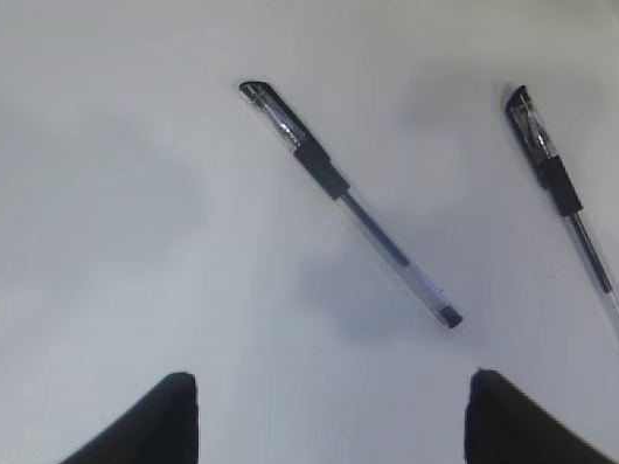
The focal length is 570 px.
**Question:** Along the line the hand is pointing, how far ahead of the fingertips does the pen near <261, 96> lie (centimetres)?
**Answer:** 17.9

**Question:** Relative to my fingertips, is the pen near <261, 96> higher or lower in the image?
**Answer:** higher

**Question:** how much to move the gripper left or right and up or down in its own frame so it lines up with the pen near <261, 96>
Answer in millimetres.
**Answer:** left 32, up 48

